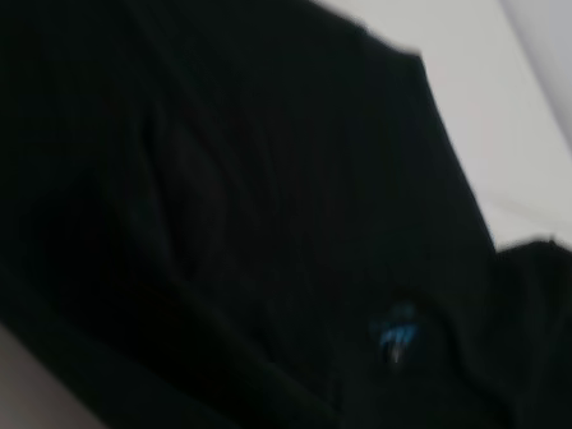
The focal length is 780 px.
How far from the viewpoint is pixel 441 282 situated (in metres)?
0.501

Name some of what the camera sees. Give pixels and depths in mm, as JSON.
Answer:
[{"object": "shirt", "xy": [173, 190], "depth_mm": 347}, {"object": "label", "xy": [396, 333], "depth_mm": 443}]

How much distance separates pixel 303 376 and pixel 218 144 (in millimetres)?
121

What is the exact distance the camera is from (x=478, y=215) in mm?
598

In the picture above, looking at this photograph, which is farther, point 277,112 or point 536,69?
point 536,69

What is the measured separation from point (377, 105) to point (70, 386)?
347mm

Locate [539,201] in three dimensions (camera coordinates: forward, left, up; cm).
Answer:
(78.8, -25.1, 1.4)

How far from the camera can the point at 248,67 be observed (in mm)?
453

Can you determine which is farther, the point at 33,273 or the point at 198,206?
the point at 198,206

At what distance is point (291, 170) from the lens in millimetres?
439

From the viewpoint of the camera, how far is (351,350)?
0.406 meters

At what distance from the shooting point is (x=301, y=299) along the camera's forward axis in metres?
0.392

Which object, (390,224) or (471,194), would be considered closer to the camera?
(390,224)

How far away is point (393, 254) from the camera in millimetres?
478

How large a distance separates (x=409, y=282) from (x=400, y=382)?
7.1cm

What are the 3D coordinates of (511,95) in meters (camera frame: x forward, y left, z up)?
(0.891, -0.254, 0.136)

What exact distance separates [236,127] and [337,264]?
94mm

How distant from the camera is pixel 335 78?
1.726ft
